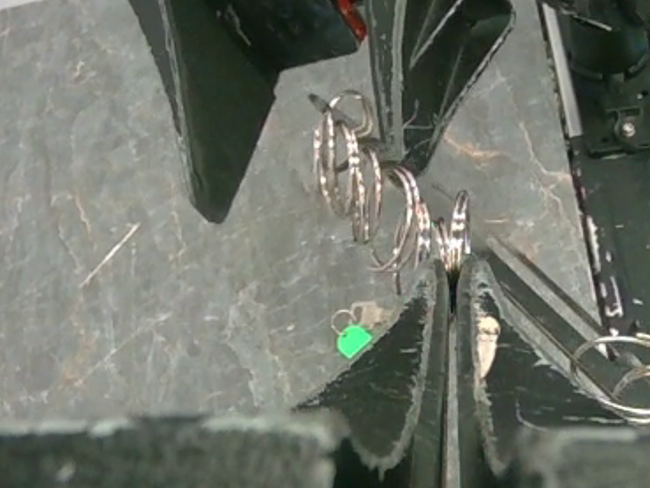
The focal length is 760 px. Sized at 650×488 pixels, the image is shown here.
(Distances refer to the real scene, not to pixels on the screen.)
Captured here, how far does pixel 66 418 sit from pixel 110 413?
0.116 ft

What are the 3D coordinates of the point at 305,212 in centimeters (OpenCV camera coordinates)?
(-1.3, -2.7, 63.8)

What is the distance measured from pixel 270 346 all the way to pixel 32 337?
0.675 feet

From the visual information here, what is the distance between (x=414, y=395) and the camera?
86mm

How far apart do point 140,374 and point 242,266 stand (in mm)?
108

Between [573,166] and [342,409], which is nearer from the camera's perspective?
[342,409]

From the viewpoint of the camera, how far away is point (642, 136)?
0.55m

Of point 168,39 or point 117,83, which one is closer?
point 168,39

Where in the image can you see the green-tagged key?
[353, 337]

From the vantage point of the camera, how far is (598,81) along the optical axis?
0.59 meters

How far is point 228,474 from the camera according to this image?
0.04 metres

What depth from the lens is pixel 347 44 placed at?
29.1 centimetres

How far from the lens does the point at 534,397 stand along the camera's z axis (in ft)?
0.27

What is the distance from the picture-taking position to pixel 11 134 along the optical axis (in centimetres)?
80.9

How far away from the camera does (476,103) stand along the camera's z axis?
63.8 centimetres

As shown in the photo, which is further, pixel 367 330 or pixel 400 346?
pixel 367 330

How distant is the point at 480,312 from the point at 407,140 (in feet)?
0.37

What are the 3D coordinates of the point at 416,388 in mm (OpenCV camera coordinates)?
(11, 17, 89)
